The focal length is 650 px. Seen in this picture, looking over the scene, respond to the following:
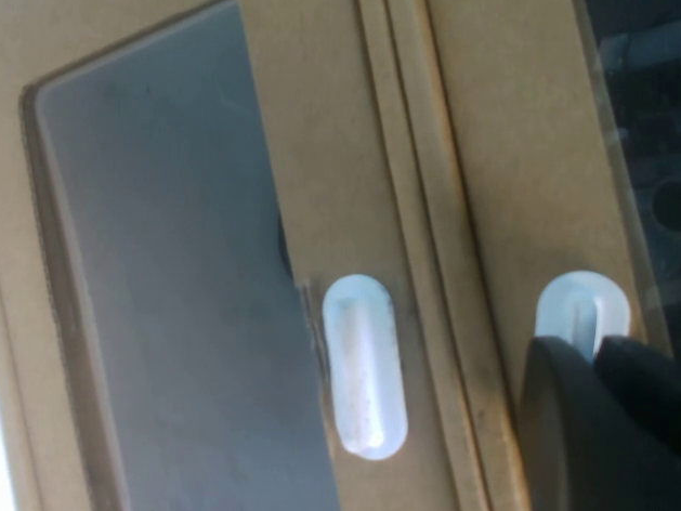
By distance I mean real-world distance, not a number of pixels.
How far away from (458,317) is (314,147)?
0.155 feet

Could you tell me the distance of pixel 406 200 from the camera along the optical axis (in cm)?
13.5

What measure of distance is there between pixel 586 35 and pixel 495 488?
0.285 feet

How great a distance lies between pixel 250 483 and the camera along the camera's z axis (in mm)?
157

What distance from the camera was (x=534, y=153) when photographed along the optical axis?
0.12 metres

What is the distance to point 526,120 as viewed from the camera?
125mm

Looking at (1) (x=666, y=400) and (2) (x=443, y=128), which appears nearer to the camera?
(1) (x=666, y=400)

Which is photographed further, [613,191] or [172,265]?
[172,265]

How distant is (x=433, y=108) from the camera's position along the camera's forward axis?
131 millimetres

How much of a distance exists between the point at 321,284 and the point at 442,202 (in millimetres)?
32

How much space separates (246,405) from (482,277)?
65mm

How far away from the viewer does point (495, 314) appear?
0.423ft

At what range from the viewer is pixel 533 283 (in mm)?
126

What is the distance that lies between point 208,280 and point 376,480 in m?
0.06

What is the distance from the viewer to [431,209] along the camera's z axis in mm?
133

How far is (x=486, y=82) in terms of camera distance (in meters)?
0.13

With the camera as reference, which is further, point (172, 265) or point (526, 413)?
point (172, 265)

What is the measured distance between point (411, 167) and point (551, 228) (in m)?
0.03

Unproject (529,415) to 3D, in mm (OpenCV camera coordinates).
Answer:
(32, 27, 111)

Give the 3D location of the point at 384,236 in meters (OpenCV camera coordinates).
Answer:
(0.009, -0.004, 0.137)

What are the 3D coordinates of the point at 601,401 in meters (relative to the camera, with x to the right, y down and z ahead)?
(0.033, 0.019, 0.084)
